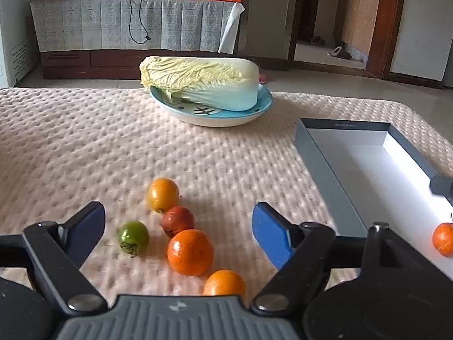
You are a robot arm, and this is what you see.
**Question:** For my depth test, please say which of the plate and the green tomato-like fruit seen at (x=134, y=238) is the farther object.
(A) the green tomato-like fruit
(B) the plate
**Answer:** B

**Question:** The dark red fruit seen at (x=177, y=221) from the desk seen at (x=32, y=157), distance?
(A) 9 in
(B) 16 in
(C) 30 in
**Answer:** A

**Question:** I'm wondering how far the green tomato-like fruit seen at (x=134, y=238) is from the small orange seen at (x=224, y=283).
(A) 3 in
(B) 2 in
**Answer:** A

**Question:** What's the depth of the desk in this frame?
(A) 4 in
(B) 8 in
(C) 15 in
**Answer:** C

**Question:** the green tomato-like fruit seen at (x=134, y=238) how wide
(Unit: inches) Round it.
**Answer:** 1 in

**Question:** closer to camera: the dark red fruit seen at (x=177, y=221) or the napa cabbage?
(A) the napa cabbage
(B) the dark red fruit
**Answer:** B

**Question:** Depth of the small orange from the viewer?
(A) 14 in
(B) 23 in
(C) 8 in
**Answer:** C

